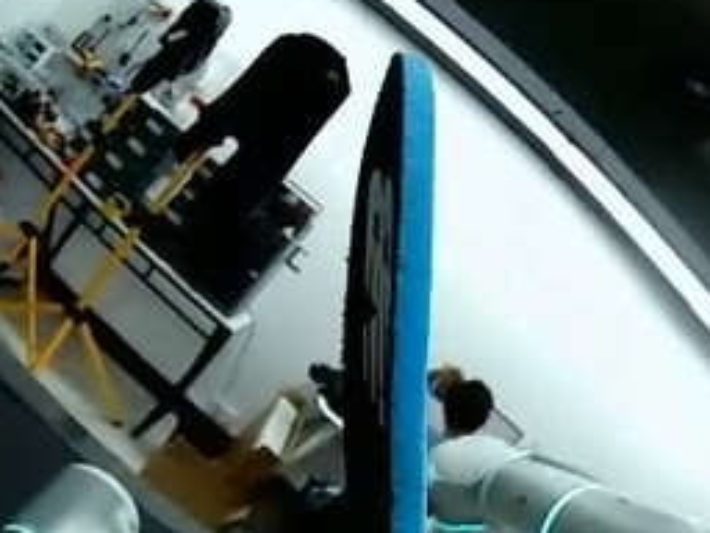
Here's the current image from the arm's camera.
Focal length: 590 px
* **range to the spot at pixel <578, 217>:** 3.260 meters
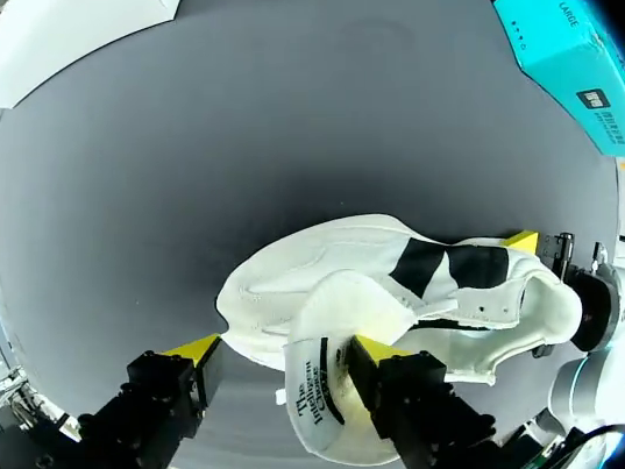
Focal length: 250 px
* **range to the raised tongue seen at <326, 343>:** 0.102 meters
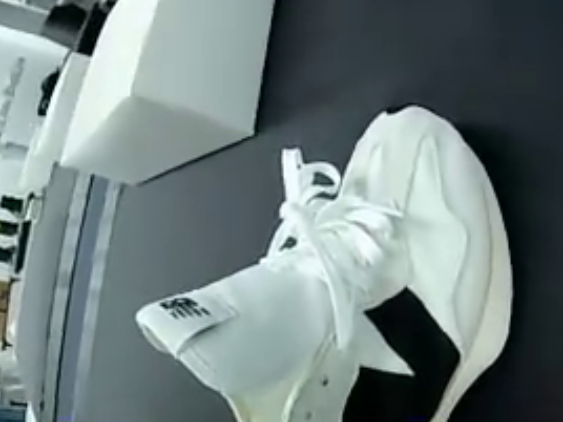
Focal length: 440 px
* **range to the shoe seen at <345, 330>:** 0.181 meters
